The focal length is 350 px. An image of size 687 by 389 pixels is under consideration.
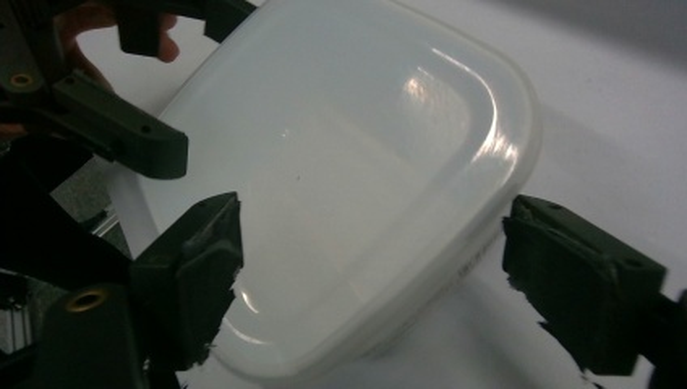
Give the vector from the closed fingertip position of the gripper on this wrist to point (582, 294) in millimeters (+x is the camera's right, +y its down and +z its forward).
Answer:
(40, 14, -40)

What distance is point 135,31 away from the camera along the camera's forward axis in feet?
0.579

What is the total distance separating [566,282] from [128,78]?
1.104ft

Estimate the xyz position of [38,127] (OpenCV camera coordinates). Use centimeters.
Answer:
(-11.0, -2.4, 12.6)

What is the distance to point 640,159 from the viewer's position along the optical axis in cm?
14.4

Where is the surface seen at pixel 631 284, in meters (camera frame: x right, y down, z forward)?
(0.053, 0.017, 0.064)

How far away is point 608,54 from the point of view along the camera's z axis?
16.8 centimetres

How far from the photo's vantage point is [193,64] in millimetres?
277

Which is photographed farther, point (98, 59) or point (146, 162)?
point (98, 59)

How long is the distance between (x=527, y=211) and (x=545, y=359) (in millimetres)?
72

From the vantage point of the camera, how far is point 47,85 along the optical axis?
0.122m

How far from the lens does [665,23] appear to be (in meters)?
0.166

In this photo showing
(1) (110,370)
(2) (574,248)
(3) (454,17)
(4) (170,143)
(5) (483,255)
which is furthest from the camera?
(3) (454,17)

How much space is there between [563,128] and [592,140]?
13mm

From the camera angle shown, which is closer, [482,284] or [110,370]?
[110,370]

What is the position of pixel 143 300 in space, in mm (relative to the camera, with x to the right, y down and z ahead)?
(-35, 19, 62)

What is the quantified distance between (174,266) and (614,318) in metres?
0.082

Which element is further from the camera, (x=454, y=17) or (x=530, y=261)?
(x=454, y=17)

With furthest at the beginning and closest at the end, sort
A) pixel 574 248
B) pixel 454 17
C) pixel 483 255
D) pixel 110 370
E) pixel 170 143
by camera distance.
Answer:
pixel 454 17
pixel 483 255
pixel 170 143
pixel 574 248
pixel 110 370

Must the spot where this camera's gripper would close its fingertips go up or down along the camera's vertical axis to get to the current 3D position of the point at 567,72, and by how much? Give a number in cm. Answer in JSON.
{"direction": "up", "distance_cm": 6.6}

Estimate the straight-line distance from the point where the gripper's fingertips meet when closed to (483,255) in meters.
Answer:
0.064

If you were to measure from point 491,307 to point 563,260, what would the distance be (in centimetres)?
7.1

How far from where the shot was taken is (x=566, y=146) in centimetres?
15.6

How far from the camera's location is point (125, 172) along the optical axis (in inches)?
9.45

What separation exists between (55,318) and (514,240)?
9.7 cm

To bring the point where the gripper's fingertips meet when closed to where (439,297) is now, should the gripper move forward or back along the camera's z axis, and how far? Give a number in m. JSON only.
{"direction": "forward", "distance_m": 0.034}

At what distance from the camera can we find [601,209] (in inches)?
5.54
